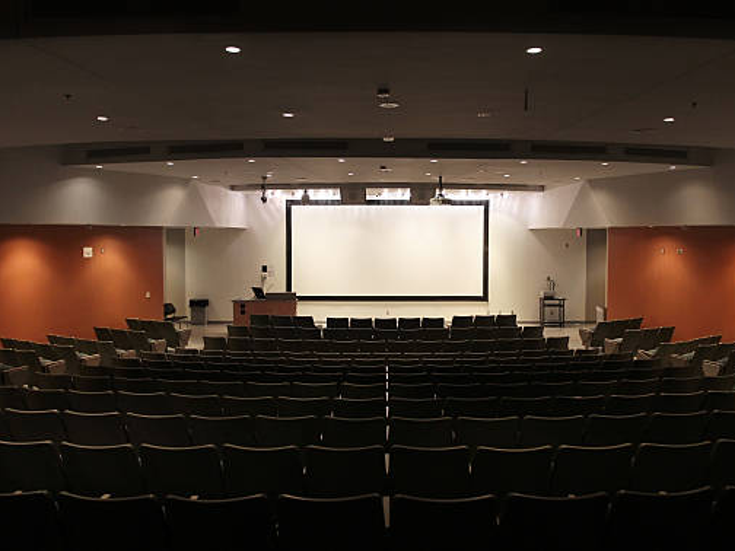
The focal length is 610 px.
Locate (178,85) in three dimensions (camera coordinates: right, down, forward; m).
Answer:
(-1.92, -1.94, 6.27)

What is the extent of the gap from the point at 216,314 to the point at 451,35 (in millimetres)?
16540

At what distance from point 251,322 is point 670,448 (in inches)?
418

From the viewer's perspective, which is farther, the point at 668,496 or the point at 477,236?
the point at 477,236

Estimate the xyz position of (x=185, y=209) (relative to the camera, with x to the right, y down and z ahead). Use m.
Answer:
(-4.75, -1.74, 16.12)

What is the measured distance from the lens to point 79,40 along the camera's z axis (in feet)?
15.9

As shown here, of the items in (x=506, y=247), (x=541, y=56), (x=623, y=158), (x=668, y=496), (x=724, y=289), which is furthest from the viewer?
(x=506, y=247)

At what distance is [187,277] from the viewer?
19943 mm

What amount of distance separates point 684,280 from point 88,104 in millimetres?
13546

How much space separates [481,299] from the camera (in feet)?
67.4

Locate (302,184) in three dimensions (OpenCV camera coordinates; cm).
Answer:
(-175, -247, 1655)

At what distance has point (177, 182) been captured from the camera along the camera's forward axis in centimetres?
1576

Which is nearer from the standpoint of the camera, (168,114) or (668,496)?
(668,496)

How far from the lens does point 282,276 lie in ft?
67.4

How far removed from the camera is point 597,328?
1283 centimetres

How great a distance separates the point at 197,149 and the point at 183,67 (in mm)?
6168

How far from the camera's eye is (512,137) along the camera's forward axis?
9449mm

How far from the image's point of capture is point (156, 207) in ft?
49.6

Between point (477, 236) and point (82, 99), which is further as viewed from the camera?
point (477, 236)

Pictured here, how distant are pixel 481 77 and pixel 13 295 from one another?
38.7 ft

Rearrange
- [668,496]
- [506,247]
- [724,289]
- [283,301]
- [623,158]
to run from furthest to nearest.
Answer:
[506,247]
[283,301]
[724,289]
[623,158]
[668,496]

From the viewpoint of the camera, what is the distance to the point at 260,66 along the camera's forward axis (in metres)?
5.57

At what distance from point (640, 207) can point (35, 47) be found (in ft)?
42.4
